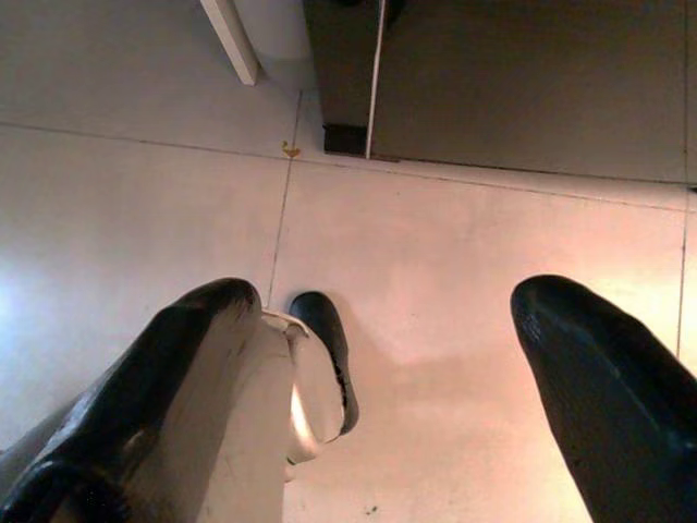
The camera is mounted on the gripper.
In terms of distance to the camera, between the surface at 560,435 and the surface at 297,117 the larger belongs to the surface at 297,117.
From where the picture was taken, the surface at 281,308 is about 61.2 centimeters away.
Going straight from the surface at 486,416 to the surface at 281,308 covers 31.6 centimeters.
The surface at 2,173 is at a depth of 63.3 centimeters.
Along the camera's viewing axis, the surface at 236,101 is 63.5 centimeters out.
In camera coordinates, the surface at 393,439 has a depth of 60.0 centimeters.
